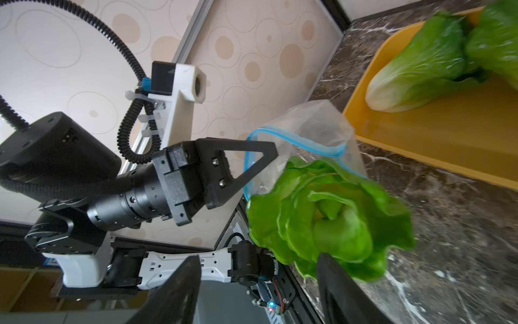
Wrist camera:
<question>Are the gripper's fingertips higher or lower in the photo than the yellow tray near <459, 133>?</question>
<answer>Lower</answer>
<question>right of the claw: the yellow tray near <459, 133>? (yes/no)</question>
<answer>Yes</answer>
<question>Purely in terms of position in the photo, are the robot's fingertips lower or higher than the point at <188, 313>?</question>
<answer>Higher</answer>
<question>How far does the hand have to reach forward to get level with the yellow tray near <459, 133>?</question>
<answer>Approx. 239 mm</answer>
